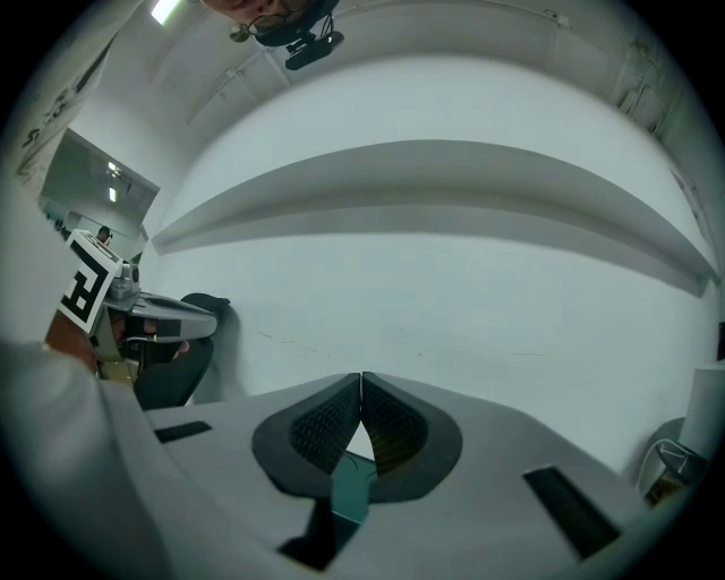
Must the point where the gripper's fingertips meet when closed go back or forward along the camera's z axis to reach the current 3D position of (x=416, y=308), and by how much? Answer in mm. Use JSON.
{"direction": "forward", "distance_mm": 277}

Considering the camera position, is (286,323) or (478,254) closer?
(478,254)

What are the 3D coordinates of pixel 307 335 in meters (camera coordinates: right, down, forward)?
(-0.147, 0.129, 0.449)

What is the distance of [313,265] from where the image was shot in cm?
49.9

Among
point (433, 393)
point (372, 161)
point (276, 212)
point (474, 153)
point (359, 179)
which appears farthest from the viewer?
point (276, 212)

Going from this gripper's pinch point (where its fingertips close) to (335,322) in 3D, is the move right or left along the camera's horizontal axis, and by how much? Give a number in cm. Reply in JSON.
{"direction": "left", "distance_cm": 5.8}

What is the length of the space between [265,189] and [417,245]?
570 millimetres

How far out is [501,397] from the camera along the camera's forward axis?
277mm

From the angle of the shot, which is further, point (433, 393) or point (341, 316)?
point (341, 316)

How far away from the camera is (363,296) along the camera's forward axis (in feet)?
1.41

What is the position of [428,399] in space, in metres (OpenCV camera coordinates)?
(0.033, 0.054, 0.072)

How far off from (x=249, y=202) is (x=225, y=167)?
12.26 inches

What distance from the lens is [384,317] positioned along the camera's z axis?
1.314ft

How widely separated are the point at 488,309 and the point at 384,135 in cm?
47.8

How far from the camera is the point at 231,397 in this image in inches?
19.12

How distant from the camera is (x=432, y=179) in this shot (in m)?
0.41

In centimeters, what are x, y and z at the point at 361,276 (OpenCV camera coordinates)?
(0.2, -3.1, 44.3)

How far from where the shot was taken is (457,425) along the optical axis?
0.05m

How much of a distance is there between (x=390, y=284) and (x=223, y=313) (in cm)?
66.0

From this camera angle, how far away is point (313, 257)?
506mm

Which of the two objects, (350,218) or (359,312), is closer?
(359,312)

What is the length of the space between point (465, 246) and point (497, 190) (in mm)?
215

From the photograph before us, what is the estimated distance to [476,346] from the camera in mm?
324

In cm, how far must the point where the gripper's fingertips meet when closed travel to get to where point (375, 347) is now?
29.8

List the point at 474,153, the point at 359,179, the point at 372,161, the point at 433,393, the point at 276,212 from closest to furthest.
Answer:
1. the point at 433,393
2. the point at 474,153
3. the point at 372,161
4. the point at 359,179
5. the point at 276,212

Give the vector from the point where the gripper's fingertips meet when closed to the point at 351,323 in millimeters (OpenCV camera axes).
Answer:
(-16, 33, 315)

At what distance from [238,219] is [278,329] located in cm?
64.0
